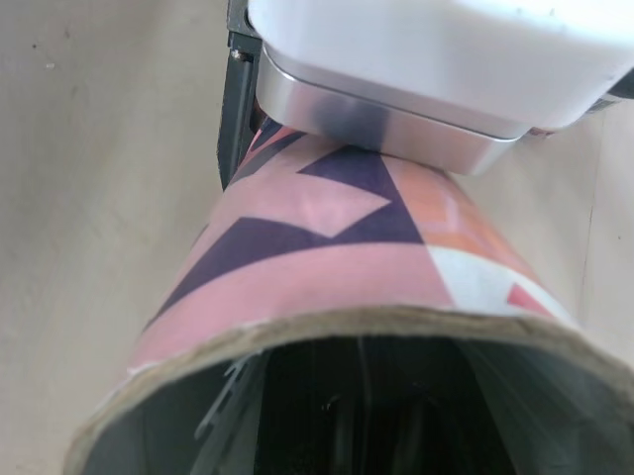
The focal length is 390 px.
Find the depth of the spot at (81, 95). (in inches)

5.9 in

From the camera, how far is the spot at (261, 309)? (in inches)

1.7 in

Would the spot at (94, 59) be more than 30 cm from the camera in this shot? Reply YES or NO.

NO

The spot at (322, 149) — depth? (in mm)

67 mm

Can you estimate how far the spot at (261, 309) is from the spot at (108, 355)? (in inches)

5.1 in

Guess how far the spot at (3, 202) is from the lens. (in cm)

13.8 cm

